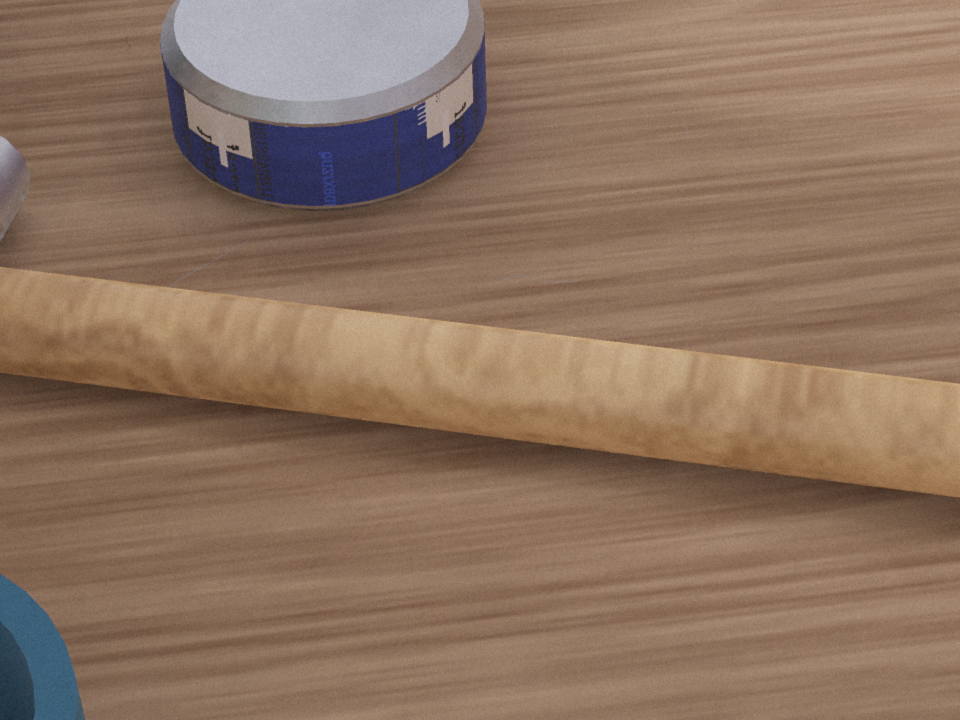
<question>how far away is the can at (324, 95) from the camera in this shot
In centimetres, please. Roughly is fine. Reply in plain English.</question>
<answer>The range from the camera to the can at (324, 95) is 56 cm.</answer>
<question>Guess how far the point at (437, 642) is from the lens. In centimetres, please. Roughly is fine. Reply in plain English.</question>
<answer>As far as I can tell, the point at (437, 642) is 47 cm from the camera.</answer>
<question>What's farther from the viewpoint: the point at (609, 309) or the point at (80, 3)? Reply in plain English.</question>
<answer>When the point at (609, 309) and the point at (80, 3) are compared by camera distance, the farther is the point at (80, 3).</answer>
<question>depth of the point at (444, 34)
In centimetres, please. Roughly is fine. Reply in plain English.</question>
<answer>The camera's distance to the point at (444, 34) comes out to 58 cm.</answer>
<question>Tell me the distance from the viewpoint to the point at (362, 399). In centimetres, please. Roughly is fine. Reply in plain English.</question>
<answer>The estimated depth of the point at (362, 399) from the camera is 51 cm.</answer>
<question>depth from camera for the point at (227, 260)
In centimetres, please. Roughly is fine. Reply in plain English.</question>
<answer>In camera coordinates, the point at (227, 260) has a depth of 57 cm.</answer>
